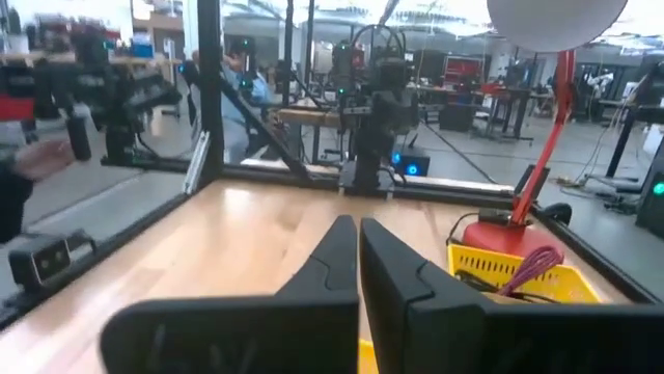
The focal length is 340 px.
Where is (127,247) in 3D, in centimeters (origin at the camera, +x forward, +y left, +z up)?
(47.8, 29.1, -8.7)

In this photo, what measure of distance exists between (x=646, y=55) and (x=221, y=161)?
4.86m

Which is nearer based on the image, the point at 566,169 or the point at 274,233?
the point at 274,233

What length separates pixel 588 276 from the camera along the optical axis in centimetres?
50.3

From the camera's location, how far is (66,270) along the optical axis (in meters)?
0.40

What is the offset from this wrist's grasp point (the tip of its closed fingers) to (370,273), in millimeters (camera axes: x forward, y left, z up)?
(-23, 0, -4)

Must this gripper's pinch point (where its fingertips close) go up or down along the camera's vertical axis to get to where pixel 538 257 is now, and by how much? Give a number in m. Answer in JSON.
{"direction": "down", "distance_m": 0.065}

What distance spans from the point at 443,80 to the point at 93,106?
4224mm

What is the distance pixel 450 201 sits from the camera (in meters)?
0.75

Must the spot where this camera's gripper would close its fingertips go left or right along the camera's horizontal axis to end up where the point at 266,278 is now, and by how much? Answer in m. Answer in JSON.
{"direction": "left", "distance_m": 0.095}

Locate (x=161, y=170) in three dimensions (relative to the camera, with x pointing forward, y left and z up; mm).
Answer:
(805, 407, 38)

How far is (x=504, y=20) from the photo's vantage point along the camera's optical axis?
386 mm

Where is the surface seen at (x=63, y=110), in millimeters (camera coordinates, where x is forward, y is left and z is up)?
(632, 506, 144)

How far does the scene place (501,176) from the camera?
139.45 inches

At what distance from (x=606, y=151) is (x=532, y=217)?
4.13 metres

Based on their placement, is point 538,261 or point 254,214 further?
point 254,214

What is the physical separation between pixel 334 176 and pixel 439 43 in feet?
13.06

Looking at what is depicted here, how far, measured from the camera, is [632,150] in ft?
11.92

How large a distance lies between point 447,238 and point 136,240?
48.3 cm

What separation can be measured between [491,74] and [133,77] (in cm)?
446.7

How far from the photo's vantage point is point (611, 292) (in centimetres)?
46.9

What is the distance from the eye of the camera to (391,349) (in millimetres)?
72

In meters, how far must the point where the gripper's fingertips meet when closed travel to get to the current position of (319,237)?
0.45

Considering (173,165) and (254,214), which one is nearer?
(254,214)

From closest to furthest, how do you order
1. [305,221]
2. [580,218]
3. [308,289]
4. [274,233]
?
[308,289]
[274,233]
[305,221]
[580,218]

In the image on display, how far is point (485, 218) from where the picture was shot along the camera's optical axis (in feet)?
1.94

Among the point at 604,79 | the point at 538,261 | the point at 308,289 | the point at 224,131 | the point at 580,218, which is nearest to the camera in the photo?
the point at 308,289
